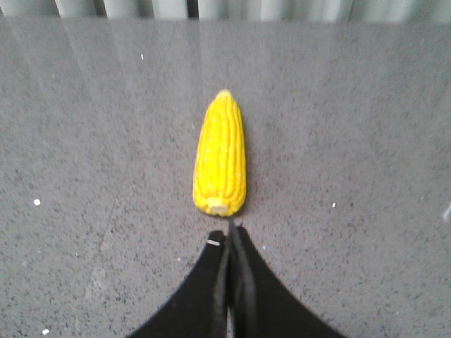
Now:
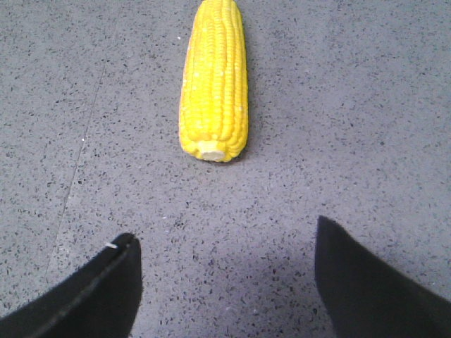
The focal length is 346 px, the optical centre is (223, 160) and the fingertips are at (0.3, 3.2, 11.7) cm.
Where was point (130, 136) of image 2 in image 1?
[153, 197]
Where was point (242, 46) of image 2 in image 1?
[241, 132]
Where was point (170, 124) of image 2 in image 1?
[184, 188]
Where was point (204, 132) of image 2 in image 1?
[212, 190]
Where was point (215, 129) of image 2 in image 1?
[221, 188]
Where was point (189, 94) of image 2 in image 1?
[202, 164]
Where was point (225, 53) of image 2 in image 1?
[229, 136]
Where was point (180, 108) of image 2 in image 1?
[194, 174]
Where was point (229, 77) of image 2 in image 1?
[232, 152]
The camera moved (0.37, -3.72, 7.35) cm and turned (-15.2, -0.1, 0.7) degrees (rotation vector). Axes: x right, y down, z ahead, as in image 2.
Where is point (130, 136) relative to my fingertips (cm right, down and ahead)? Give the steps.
Match in image 1: (153, 197)
Lens distortion: small
With the camera's turn undone = (153, 197) rotated by (15.2, 0.1, -0.7) degrees = (153, 105)
Shift in y = 105 - 136 = -31 px
Pixels from centre = 105 - 160 = -55 px
Depth = (focal length * move down - pixels from centre * move ahead) / shift = (346 * (-3.72) - (-55) * 7.35) / (-31) = (-1287.12 - (-404.25)) / (-31) = -882.87 / (-31) = 28.5 cm
Right of the camera = (x - centre x) * depth / focal length = (130 - 223) * 28.5 / 346 = -7.7 cm
Down from the camera = (y - centre y) * depth / focal length = (136 - 160) * 28.5 / 346 = -2.0 cm
Offset = (right, down, depth) - fingertips = (-7.7, -2.0, 28.5) - (0.3, 3.2, 11.7) = (-8.0, -5.2, 16.8) cm
If I closed now, would that point be between the fingertips? no
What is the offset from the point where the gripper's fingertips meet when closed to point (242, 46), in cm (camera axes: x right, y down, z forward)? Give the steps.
Match in image 1: (241, 132)
Lens distortion: small, but the shift is too small to rely on once the turn is undone
Estimated depth: about 28.5 cm
Right of the camera = (x - centre x) * depth / focal length = (242 - 223) * 28.5 / 346 = 1.6 cm
Down from the camera = (y - centre y) * depth / focal length = (46 - 160) * 28.5 / 346 = -9.4 cm
Offset = (right, down, depth) - fingertips = (1.6, -9.4, 28.5) - (0.3, 3.2, 11.7) = (1.3, -12.6, 16.8) cm
If I closed now, would that point be between the fingertips? no
